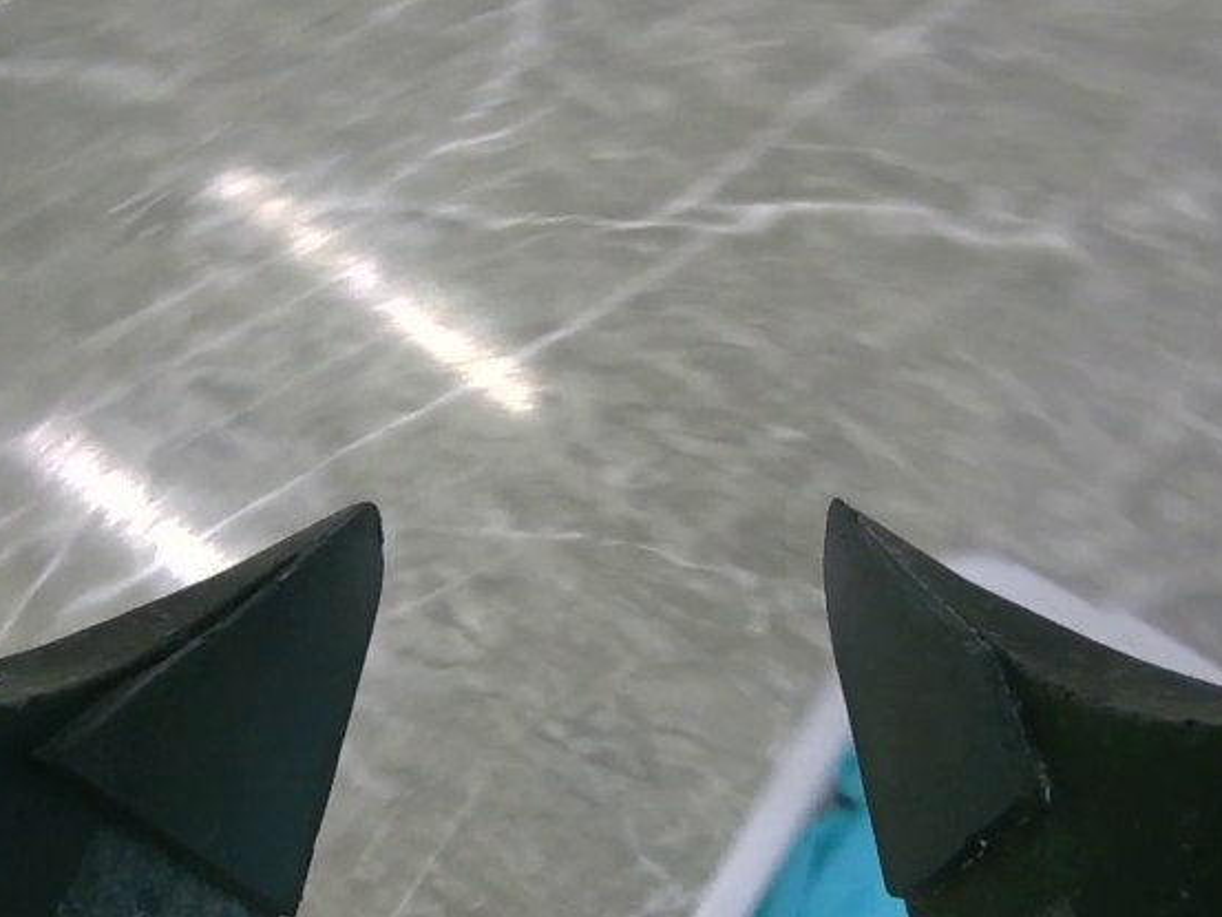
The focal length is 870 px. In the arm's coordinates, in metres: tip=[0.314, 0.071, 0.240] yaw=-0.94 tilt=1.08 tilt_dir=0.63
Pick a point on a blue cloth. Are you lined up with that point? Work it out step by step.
Blue cloth: at (829, 902)
Going straight down, the gripper lands at: (615, 570)
Error right in the picture ≈ 0.083 m
Error up in the picture ≈ -0.127 m
Picture right, in the arm's axes = (cos(yaw), sin(yaw)) = (cos(-0.94), sin(-0.94)) = (0.590, -0.808)
Picture up, in the arm's axes = (-sin(yaw), cos(yaw)) = (0.808, 0.590)
Move = error right × picture right + error up × picture up = 0.083 × (0.590, -0.808) + (-0.127) × (0.808, 0.590) = (-0.054, -0.142) m
New position = tip + move = (0.314, 0.071) + (-0.054, -0.142) = (0.260, -0.071) m
Distance to move = √((-0.054)² + (-0.142)²) = 0.152 m
Lined up (within 0.02 m)? 0.152 ≥ 0.02, so no
